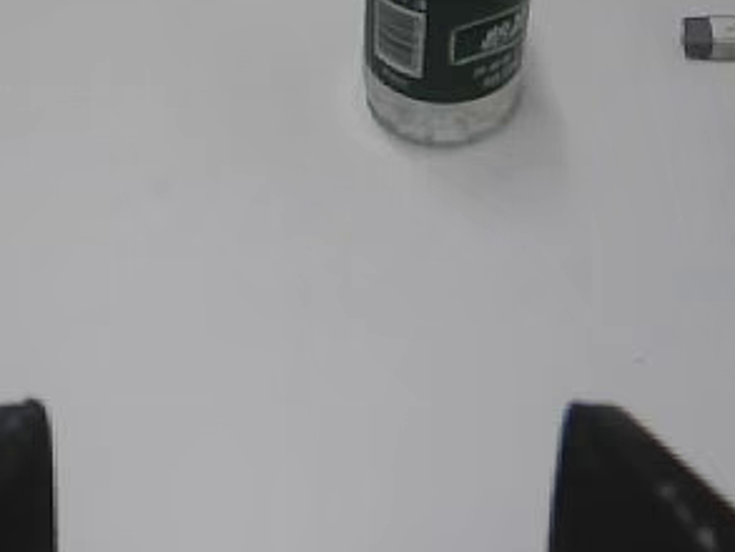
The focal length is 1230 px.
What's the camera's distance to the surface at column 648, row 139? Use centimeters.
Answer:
45.8
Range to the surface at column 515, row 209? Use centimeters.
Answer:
43.9
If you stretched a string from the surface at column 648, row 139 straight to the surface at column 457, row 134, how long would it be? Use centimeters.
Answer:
7.0
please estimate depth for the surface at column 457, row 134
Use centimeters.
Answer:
45.0
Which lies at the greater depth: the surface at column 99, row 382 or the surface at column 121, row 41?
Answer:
surface at column 121, row 41
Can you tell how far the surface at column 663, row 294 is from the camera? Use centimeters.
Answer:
41.8
